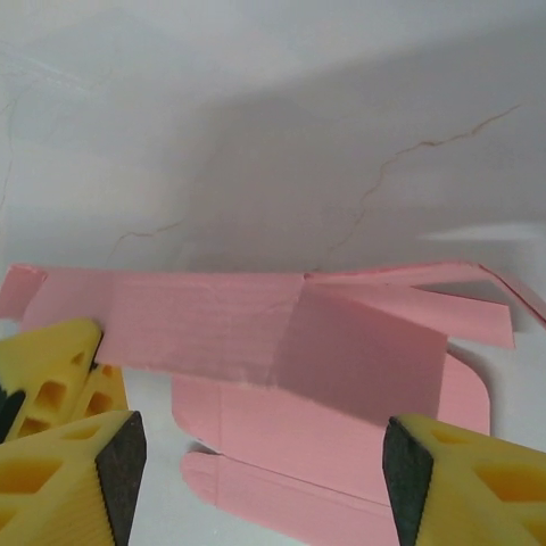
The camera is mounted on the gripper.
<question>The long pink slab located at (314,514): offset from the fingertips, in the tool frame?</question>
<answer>right: 1.3 inches, down: 7.6 inches and forward: 4.6 inches</answer>
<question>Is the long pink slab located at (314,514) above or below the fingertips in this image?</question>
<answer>below</answer>
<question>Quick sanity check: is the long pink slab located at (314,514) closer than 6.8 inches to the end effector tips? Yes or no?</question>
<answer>no</answer>
